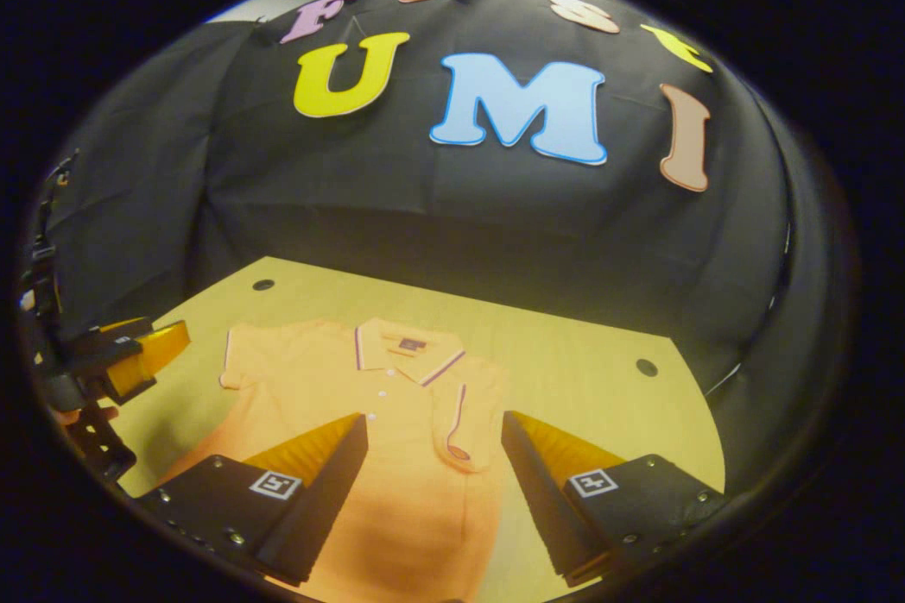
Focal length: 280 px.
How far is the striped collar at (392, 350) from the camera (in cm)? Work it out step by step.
Real size ≈ 16.0 cm
Edge pixels: (354, 342), (453, 363)
Apparent size = √((453 - 354)² + (363 - 342)²) = 101 px
Distance from the camera = focal length · real size / apparent size = 280 · 16.0 / 101 = 44.4 cm
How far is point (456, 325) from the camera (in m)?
0.505
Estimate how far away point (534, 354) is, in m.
0.444
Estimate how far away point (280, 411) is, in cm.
28.5
